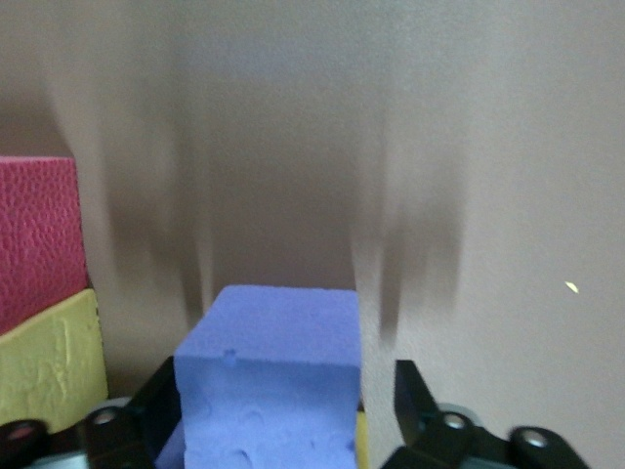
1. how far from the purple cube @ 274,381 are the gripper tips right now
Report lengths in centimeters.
5.8 cm
